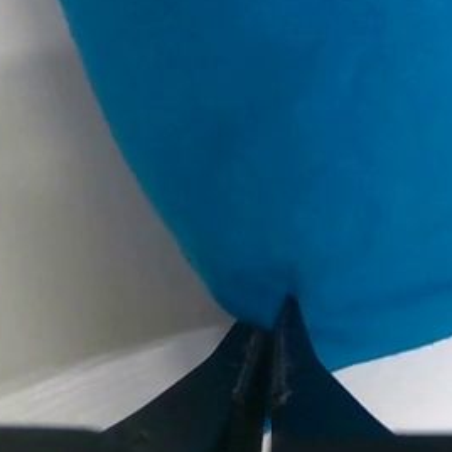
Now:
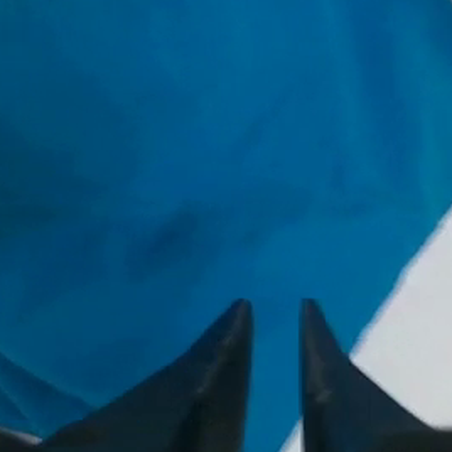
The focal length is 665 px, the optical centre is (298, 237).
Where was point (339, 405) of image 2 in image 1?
on the gripper
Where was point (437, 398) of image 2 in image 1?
out of view
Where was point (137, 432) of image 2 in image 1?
on the gripper
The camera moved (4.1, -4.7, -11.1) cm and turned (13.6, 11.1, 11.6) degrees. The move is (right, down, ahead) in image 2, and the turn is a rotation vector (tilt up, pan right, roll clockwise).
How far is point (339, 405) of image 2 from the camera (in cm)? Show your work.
In image 1: it moves with the camera, so can't triangulate
Depth ≈ 8.7 cm
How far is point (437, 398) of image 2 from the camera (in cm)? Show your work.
In image 1: out of view, so can't triangulate
Depth ≈ 39.1 cm
